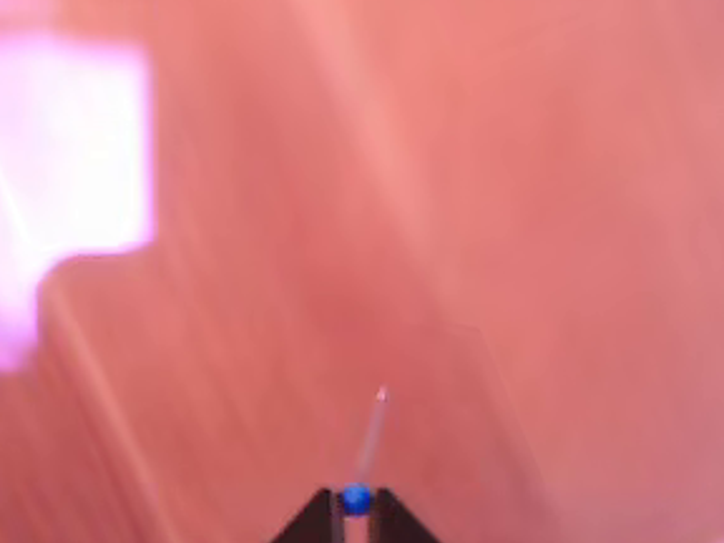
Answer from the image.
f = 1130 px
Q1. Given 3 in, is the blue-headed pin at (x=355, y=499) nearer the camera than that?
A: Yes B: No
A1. B

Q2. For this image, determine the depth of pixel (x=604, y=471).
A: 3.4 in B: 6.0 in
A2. B

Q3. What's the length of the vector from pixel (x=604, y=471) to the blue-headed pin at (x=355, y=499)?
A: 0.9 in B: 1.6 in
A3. B

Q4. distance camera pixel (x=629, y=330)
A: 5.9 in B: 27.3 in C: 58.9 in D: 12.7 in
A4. A

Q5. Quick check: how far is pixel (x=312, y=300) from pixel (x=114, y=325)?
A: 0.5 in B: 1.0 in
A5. B

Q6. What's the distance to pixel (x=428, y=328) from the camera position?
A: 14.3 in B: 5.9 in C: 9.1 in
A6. B

